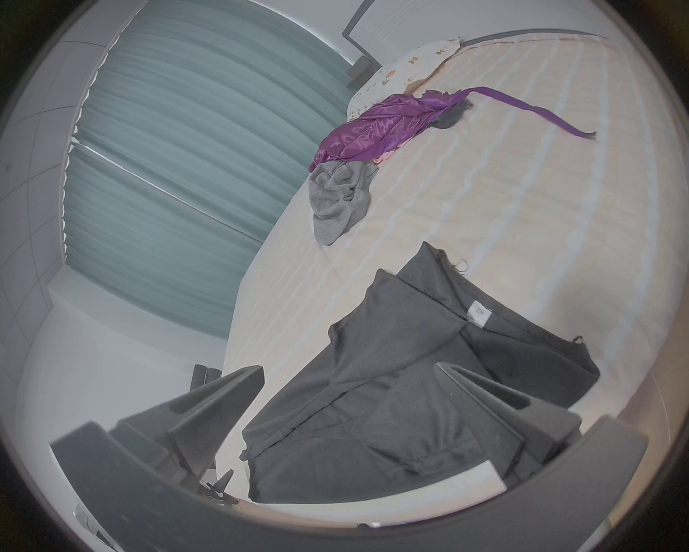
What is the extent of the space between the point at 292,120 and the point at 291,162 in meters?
0.333

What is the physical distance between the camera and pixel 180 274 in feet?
5.076

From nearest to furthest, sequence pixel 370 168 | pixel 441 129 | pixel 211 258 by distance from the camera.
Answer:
pixel 441 129 < pixel 370 168 < pixel 211 258

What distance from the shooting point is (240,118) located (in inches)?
39.50

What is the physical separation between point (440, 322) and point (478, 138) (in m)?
0.295

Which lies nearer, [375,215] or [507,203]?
[507,203]

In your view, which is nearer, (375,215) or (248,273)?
(375,215)

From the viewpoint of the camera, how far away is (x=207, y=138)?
1.003 m

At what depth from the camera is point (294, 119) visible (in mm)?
1125

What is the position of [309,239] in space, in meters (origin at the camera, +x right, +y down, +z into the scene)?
(-0.107, -0.113, 0.566)

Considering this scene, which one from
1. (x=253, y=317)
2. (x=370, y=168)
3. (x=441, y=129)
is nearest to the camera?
(x=441, y=129)

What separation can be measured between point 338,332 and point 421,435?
0.168 meters

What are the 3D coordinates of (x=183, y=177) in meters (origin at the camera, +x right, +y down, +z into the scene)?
(-1.306, -0.798, 1.097)

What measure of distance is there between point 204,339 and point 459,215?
9.325 feet

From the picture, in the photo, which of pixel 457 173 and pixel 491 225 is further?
pixel 457 173

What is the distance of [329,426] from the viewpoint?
0.206 meters

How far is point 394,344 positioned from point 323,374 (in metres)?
0.131

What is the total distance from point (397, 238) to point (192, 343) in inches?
106.97

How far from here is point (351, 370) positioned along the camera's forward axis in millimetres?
218

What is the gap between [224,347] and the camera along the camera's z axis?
2.132m

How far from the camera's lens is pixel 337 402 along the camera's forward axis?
214 millimetres

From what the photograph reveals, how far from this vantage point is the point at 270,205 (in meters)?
1.481

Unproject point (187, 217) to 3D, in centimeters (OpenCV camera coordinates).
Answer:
(-137.6, -51.2, 129.5)
